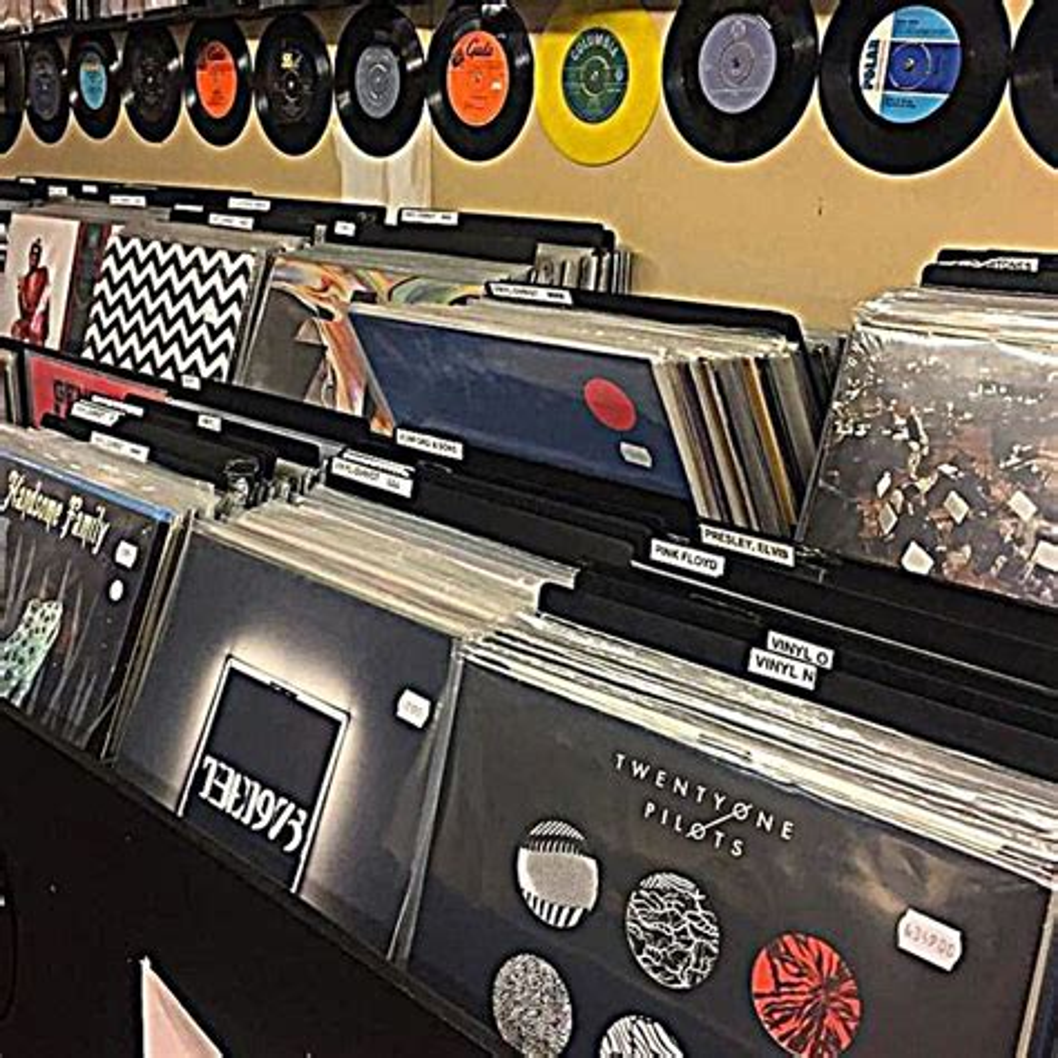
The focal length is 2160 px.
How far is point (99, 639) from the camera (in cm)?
170.5
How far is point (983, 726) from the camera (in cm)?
130.8
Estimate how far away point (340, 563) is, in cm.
158.6
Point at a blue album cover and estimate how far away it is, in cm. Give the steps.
Pixel: (527, 398)
Opposite edges: (362, 344), (675, 447)
Size in the image = sqrt((675 - 362)**2 + (447 - 344)**2) = 330 px
Actual size ~ 27.8 cm
Distance = focal length * actual size / size in the image = 2160 * 27.8 / 330 = 182.0 cm
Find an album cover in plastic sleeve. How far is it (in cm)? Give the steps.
Pixel: (291, 731)
Opposite edges: (188, 547), (393, 927)
Size in the image = sqrt((393 - 188)**2 + (927 - 547)**2) = 432 px
Actual size ~ 30.9 cm
Distance = focal length * actual size / size in the image = 2160 * 30.9 / 432 = 154.5 cm
